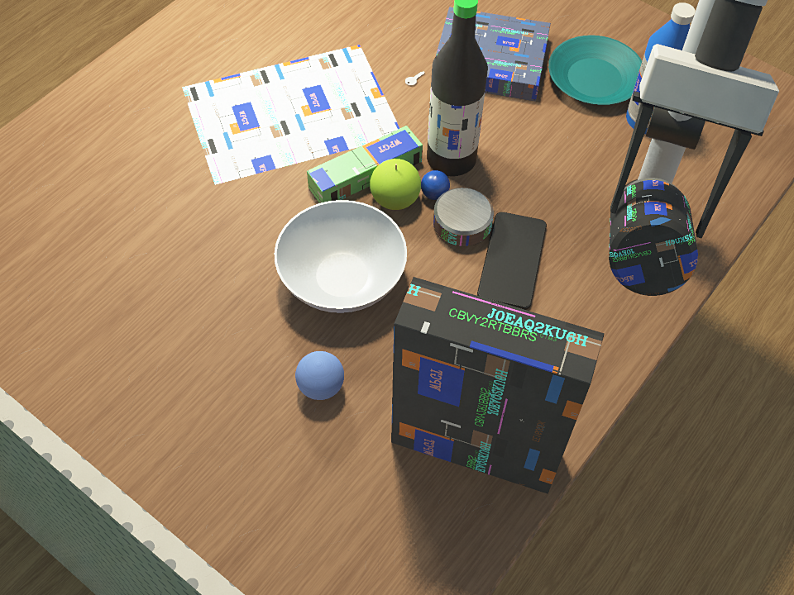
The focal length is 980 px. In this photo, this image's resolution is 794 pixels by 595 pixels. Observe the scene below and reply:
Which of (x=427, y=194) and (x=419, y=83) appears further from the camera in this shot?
(x=419, y=83)

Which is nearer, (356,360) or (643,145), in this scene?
(356,360)

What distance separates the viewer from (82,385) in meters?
1.277

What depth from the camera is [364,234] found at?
139.0 centimetres

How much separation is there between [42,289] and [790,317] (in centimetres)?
164.7

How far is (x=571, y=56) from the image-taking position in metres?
1.602

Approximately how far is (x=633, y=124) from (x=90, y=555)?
99.9 centimetres

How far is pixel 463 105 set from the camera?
4.424ft

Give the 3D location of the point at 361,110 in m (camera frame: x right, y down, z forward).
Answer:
(-0.055, -0.294, 1.544)

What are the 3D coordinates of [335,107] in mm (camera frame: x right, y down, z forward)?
(-97, -299, 1547)

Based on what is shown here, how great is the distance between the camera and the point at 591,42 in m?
1.609

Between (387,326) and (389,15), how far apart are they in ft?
2.011

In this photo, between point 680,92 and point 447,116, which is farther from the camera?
point 447,116

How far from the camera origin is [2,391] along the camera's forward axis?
2.721 ft

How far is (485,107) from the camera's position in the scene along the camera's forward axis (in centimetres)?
155.2

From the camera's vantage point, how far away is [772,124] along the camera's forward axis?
5.056ft

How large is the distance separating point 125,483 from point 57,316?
26.9cm
